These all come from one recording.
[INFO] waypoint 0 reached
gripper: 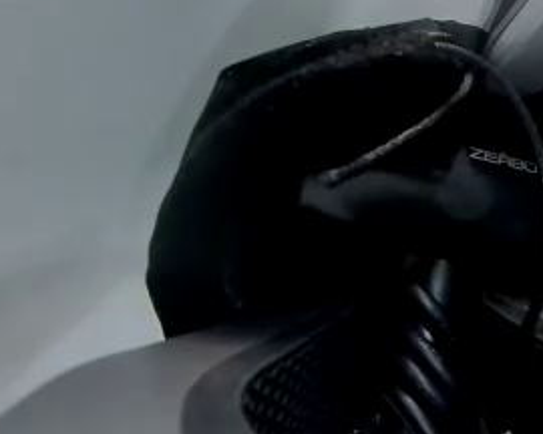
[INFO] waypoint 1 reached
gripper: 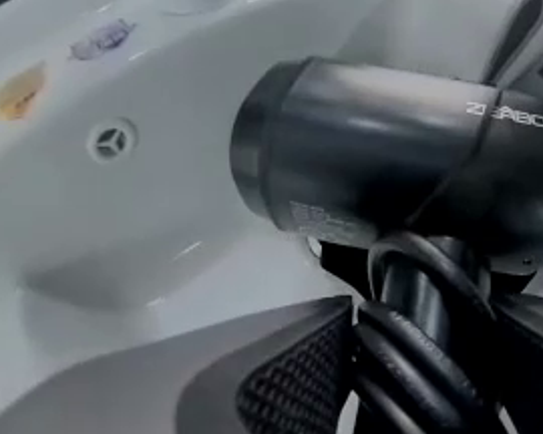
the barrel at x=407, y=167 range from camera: 9.2 cm.
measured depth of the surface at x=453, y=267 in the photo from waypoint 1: 8.9 cm.
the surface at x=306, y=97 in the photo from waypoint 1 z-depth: 10.4 cm.
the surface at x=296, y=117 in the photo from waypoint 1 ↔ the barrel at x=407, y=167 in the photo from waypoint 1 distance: 4.3 cm.
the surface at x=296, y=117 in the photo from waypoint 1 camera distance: 10.6 cm.
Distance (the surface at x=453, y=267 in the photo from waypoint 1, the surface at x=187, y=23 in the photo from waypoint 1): 18.5 cm.
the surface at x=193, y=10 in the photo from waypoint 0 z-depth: 14.0 cm.
